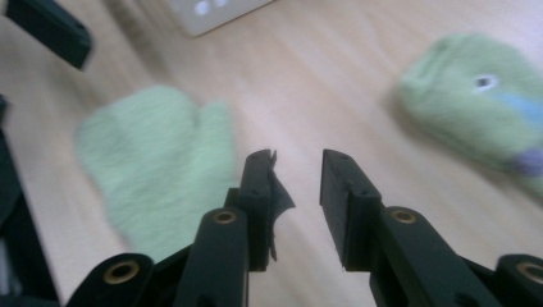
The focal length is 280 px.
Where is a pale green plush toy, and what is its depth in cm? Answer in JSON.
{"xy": [471, 85], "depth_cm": 15.2}
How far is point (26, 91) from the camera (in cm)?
19.3
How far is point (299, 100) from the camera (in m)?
0.18
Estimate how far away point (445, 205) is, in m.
0.15
